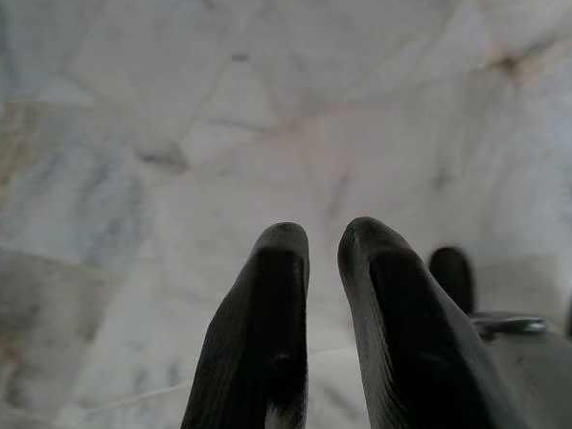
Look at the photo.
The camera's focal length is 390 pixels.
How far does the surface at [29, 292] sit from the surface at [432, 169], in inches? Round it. The vector from the surface at [432, 169] to the surface at [29, 292] has a length of 35 inches.
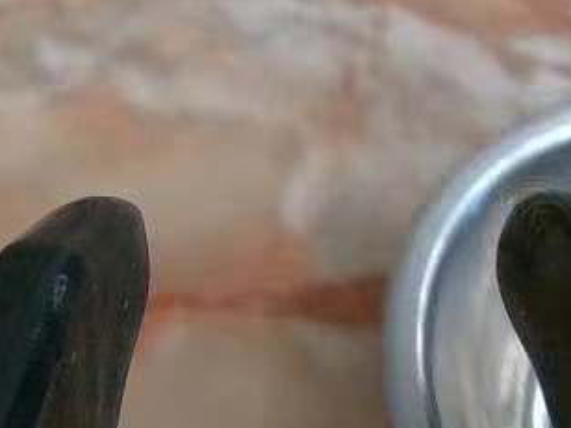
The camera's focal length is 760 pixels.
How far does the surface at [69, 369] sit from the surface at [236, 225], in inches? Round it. The vector from the surface at [236, 225] to the surface at [69, 369] has a length of 5 inches.
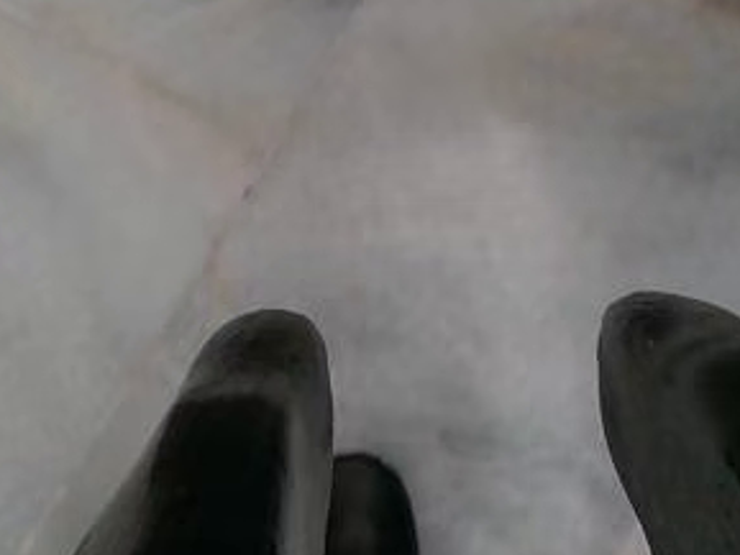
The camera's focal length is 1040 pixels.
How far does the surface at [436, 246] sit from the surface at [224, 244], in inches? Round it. The vector from the surface at [224, 244] to the surface at [436, 246] has a length of 5 inches.
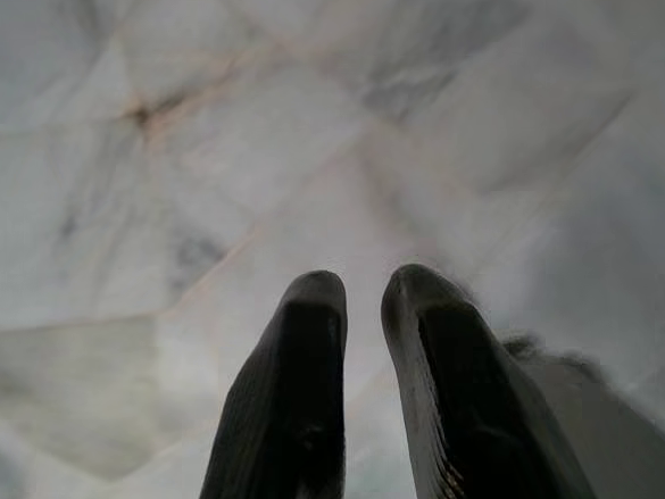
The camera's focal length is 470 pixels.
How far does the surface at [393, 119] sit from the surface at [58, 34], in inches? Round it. The vector from the surface at [58, 34] to the surface at [393, 119] has a length of 24 inches.
